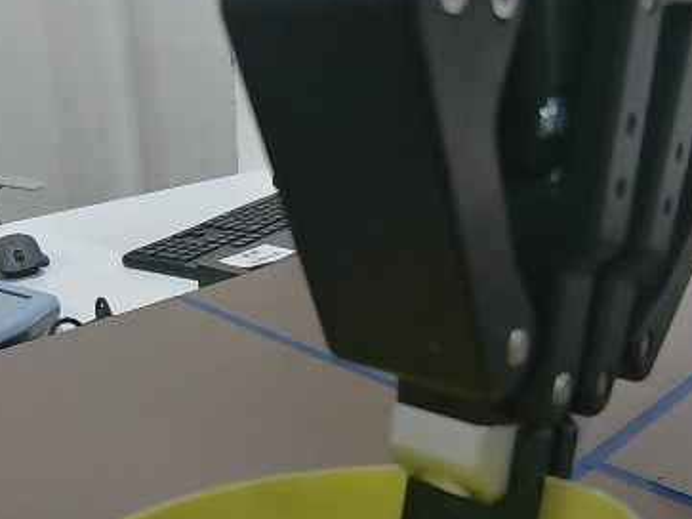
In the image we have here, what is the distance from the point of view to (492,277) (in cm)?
12.5

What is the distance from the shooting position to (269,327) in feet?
2.273

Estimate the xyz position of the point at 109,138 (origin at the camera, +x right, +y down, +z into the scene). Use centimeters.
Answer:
(-67.0, -34.2, 254.3)

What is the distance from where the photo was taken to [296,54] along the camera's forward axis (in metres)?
0.113

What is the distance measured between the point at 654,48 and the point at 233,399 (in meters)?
0.469

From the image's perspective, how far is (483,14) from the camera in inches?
4.38

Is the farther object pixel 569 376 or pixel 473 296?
pixel 569 376

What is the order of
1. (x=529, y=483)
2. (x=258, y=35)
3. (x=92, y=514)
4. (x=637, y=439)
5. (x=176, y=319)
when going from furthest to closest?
(x=176, y=319) → (x=637, y=439) → (x=92, y=514) → (x=529, y=483) → (x=258, y=35)

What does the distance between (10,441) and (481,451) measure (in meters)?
0.452

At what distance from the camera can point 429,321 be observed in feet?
0.421

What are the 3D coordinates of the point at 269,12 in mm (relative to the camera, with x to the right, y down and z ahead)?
(-9, -30, 112)

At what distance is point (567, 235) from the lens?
0.445ft

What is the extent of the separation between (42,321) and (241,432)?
462mm

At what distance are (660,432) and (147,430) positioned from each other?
314 millimetres

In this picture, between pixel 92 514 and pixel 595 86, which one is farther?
pixel 92 514

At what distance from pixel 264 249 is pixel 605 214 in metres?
0.881

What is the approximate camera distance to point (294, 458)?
0.505 metres

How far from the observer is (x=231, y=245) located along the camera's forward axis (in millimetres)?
1178

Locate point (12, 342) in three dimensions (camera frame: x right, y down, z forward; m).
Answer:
(-0.335, 0.084, 0.888)

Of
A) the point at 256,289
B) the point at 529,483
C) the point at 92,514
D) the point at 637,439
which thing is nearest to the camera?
the point at 529,483

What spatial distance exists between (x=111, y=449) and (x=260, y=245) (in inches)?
20.35

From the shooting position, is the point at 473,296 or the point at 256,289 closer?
the point at 473,296

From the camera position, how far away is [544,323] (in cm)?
13.9
